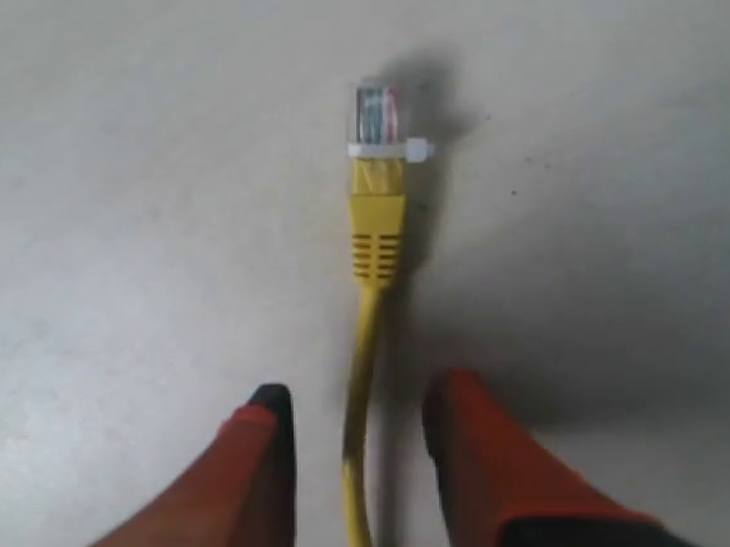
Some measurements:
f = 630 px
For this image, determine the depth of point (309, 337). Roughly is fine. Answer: 14 centimetres
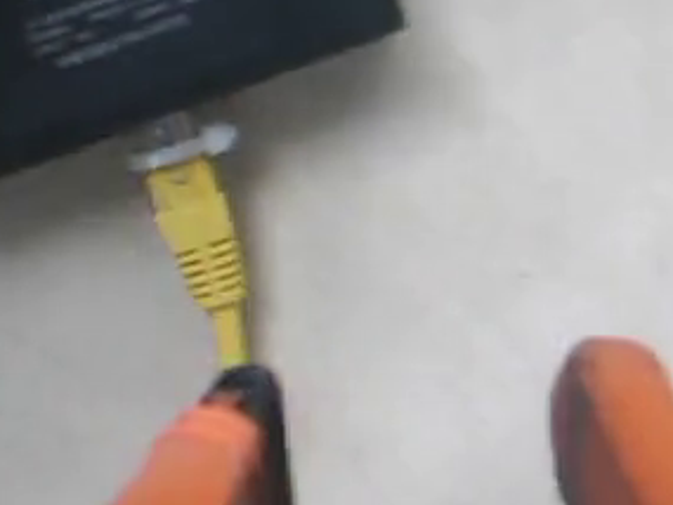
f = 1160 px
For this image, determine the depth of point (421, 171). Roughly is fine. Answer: 21 centimetres
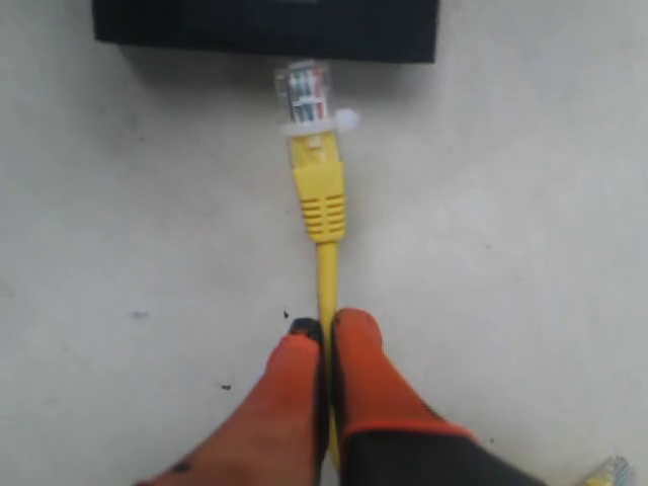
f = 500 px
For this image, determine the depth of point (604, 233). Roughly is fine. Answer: 18 centimetres
